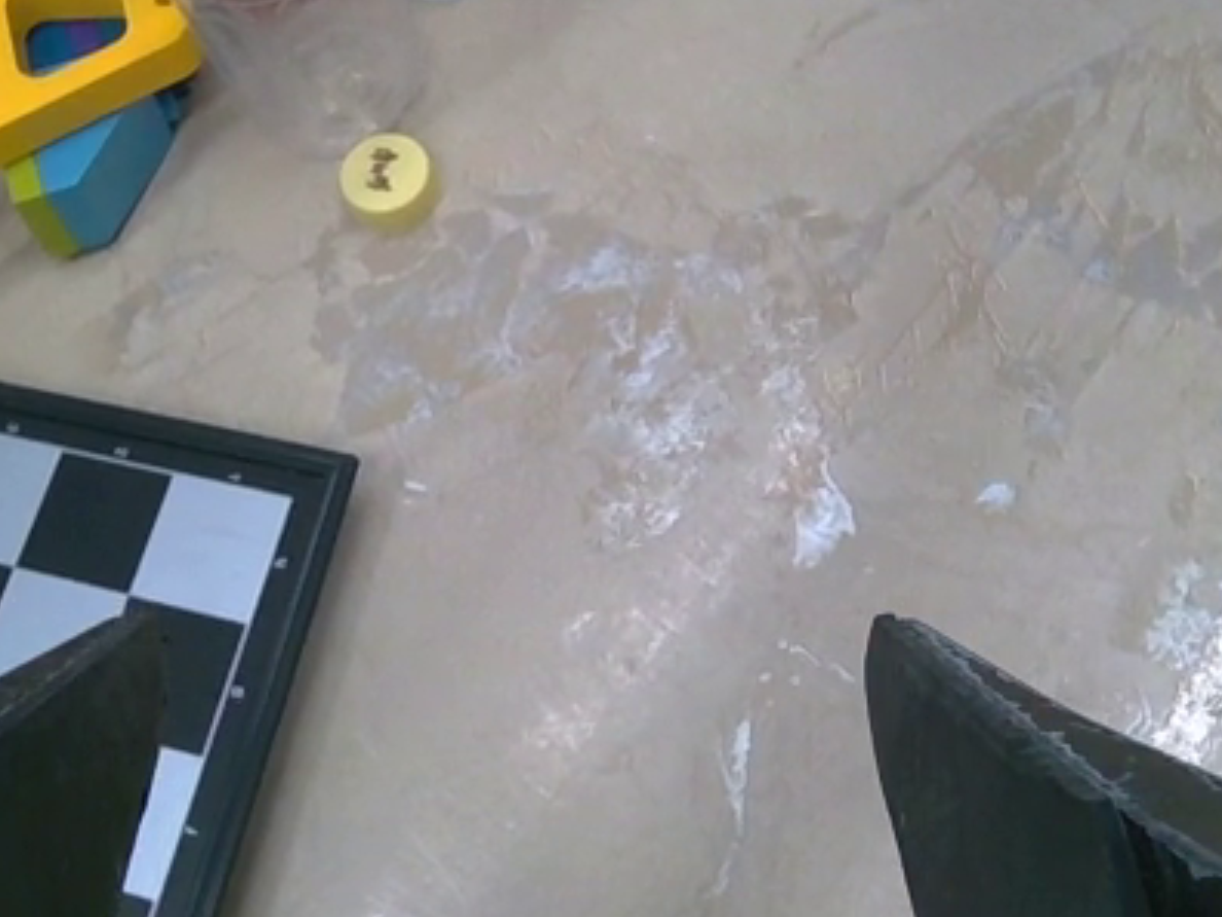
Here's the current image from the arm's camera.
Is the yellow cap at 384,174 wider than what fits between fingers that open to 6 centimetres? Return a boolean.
False

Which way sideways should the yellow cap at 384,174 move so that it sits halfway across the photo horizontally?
Right.

